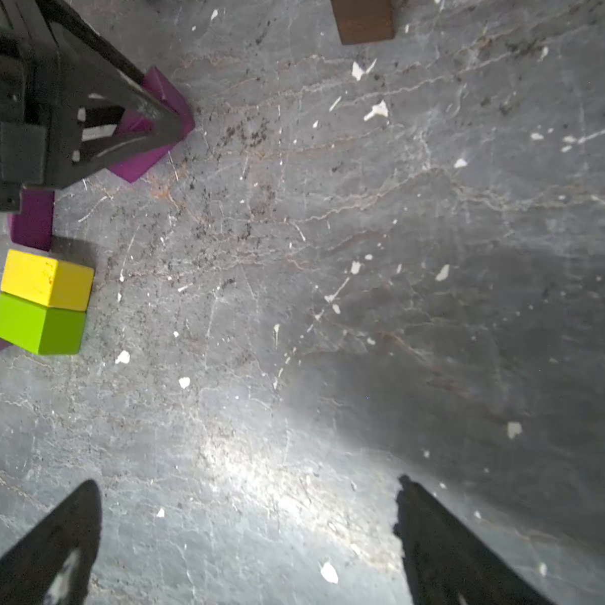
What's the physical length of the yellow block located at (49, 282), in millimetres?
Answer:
64
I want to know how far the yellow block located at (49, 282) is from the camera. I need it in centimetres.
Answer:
22.0
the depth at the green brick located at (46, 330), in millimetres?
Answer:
221
